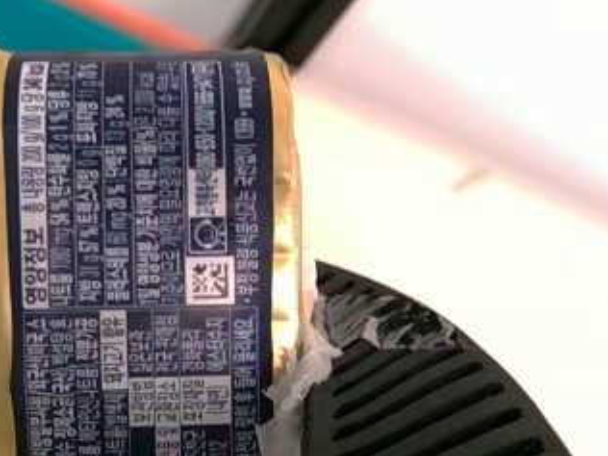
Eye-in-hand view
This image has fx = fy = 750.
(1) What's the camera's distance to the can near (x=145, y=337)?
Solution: The can near (x=145, y=337) has a depth from the camera of 98 mm.
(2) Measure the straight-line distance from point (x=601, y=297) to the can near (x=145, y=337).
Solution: The vector from point (x=601, y=297) to the can near (x=145, y=337) has a length of 483 mm.
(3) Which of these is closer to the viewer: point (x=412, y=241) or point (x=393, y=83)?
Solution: Of point (x=412, y=241) and point (x=393, y=83), nearest the camera position is point (x=412, y=241).
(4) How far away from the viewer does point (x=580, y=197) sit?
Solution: From where the picture was taken, point (x=580, y=197) is about 613 mm away.
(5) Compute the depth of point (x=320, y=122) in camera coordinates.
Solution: Along the camera's viewing axis, point (x=320, y=122) is 465 mm out.
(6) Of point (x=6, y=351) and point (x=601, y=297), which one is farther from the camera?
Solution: Seen from the camera, of point (x=601, y=297) and point (x=6, y=351) the further one is point (x=601, y=297).
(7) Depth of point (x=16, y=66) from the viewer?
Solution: Point (x=16, y=66) appears at a camera distance of 98 mm.
